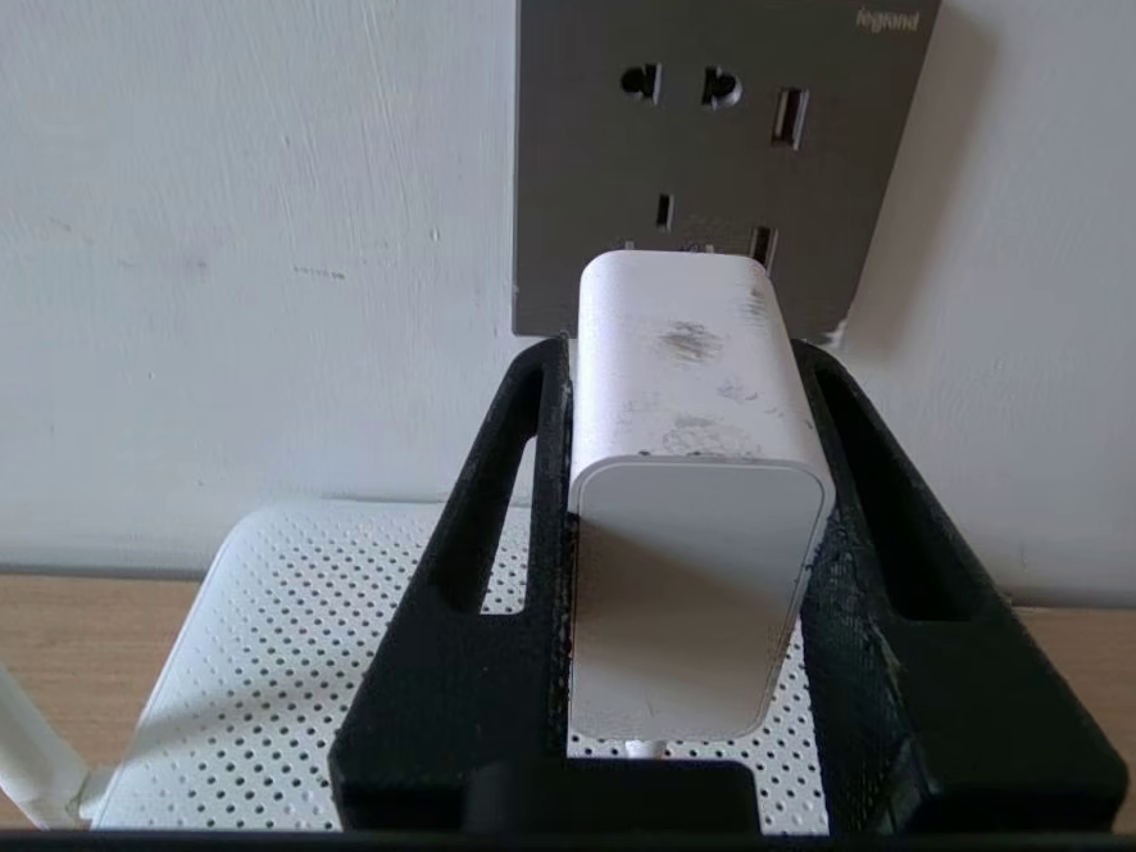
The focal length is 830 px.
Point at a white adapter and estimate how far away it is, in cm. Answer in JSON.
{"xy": [695, 492], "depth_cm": 8.5}
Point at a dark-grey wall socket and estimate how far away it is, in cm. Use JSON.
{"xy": [723, 121], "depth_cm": 17.6}
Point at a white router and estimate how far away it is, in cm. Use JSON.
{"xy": [268, 646], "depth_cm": 22.0}
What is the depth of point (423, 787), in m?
0.065
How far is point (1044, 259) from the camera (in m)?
0.206
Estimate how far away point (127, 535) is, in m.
0.264
